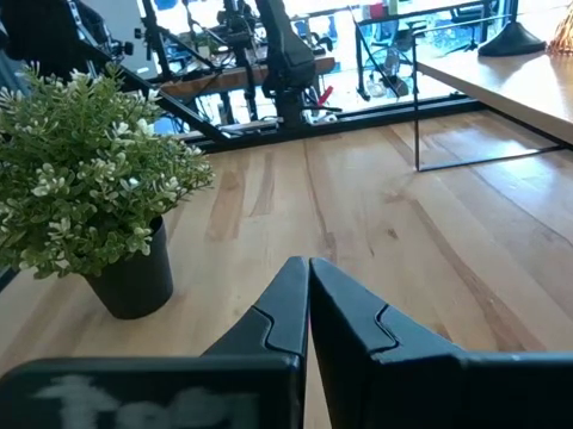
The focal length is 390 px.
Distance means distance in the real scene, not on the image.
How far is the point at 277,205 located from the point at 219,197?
10.4 cm

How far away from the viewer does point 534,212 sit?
416mm

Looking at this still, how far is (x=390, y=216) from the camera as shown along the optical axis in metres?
0.455

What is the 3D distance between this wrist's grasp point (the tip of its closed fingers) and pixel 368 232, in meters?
0.333

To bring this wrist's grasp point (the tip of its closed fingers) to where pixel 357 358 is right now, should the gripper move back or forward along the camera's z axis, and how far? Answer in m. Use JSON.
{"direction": "back", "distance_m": 0.043}

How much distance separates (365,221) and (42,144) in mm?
330

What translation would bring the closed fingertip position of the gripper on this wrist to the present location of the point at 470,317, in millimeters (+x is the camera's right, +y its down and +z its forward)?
(135, 62, 194)

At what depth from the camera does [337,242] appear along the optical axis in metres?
0.424

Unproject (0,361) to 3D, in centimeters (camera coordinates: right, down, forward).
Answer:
(-25.3, 13.0, 33.5)

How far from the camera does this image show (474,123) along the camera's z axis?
0.683m

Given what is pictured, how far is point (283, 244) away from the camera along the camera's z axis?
1.431 ft

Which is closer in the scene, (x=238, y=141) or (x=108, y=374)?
(x=108, y=374)

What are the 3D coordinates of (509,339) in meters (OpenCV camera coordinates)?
(0.160, 0.089, 0.280)

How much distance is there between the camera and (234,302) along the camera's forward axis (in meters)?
0.363

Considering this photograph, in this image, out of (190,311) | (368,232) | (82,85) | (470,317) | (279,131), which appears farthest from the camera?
(279,131)

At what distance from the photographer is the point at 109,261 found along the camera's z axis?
0.897 ft

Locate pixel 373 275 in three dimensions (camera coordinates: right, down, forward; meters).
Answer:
(0.081, 0.057, 0.366)

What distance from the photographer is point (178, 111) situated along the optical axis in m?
0.735

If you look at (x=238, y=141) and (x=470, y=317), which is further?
(x=238, y=141)

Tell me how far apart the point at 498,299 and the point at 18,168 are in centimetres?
36.9

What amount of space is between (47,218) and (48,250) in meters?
0.022

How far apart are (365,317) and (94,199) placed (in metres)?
0.241

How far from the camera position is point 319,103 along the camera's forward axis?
80.0 cm

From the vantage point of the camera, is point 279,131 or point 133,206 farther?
point 279,131

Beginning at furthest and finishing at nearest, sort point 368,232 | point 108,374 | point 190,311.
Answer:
point 368,232
point 190,311
point 108,374

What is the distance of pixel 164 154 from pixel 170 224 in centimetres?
23.6

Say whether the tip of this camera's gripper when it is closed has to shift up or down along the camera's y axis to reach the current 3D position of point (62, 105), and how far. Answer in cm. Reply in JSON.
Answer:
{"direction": "up", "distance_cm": 9.4}
